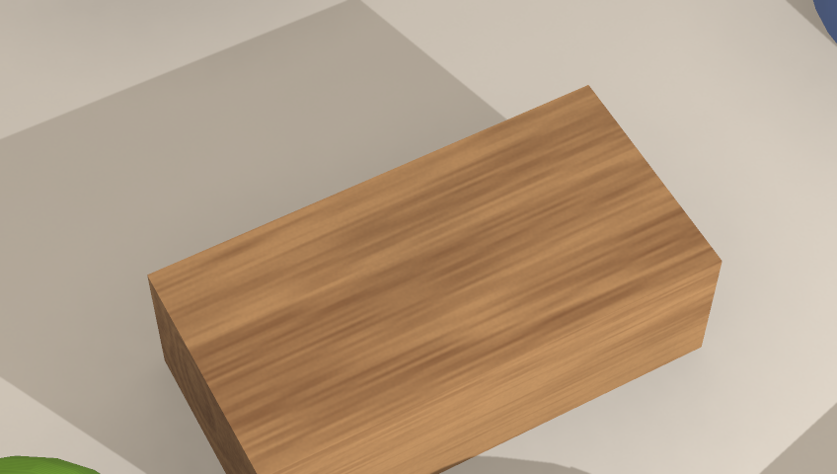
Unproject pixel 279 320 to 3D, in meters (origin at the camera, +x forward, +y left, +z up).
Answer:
(0.378, 0.027, -0.016)

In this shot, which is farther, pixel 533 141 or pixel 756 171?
pixel 756 171

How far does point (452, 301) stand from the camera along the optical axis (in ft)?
1.248

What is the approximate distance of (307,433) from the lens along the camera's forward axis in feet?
1.192

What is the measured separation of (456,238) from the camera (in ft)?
1.276

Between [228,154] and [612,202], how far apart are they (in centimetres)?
9.7

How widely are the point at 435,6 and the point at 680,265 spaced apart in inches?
4.50

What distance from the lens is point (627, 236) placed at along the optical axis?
1.277 ft

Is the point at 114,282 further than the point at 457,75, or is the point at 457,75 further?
the point at 457,75

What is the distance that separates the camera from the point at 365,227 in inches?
15.37

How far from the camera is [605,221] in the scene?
0.391 m

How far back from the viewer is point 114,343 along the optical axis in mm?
413

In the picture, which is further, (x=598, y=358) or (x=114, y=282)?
(x=114, y=282)

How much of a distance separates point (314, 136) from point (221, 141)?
22mm

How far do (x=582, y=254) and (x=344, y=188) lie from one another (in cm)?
7.2

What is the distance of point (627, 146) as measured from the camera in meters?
0.402

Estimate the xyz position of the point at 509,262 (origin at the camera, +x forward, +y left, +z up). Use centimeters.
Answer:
(38.6, -1.8, -0.5)
